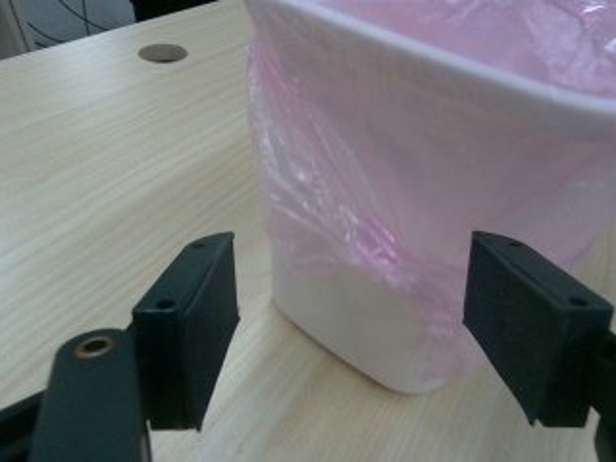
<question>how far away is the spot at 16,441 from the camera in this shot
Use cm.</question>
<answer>6.2cm.</answer>
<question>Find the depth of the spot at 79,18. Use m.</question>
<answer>2.048m.</answer>
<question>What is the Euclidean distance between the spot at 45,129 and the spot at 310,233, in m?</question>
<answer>0.266m.</answer>
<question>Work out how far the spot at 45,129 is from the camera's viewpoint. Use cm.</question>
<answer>32.5cm.</answer>
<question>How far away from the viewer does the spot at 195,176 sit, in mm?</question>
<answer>302mm.</answer>
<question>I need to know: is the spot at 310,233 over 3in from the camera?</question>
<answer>Yes.</answer>
